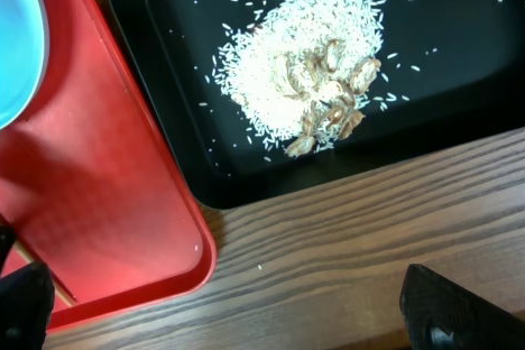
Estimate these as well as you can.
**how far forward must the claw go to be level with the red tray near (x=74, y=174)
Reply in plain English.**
21.8 centimeters or so.

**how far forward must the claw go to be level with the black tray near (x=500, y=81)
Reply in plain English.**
17.6 centimeters or so.

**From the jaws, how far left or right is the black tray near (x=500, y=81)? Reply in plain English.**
Estimate: 18.9 centimeters right.

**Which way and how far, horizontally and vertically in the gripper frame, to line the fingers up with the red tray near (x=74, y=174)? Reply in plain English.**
It's 14.0 centimeters left and 8.9 centimeters down in the gripper's frame.

